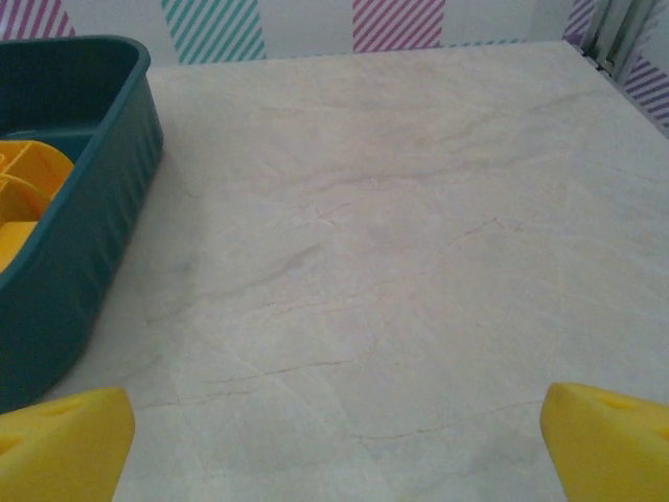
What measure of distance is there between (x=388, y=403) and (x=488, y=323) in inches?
2.41

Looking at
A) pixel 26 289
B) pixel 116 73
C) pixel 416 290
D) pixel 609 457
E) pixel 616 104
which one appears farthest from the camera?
pixel 616 104

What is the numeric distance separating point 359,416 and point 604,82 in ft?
1.12

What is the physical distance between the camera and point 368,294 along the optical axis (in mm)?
203

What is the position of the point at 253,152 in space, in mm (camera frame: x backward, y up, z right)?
(-288, 70, -53)

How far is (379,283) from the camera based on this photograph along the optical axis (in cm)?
20.7

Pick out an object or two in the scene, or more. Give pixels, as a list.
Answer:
- yellow tub (15, 238)

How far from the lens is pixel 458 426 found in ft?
0.52

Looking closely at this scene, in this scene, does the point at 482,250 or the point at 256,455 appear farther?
the point at 482,250

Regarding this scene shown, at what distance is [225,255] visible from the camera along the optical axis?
22.4cm

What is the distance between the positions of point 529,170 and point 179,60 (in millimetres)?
339

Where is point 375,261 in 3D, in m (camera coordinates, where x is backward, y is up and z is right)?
(-0.217, -0.005, 0.024)

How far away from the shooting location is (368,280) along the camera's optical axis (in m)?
0.21

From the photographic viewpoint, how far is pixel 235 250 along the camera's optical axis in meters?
0.23

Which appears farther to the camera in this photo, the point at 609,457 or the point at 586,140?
the point at 586,140

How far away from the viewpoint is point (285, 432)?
161 millimetres

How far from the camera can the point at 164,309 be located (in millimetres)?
202

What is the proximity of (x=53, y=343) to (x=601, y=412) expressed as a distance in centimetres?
18.5
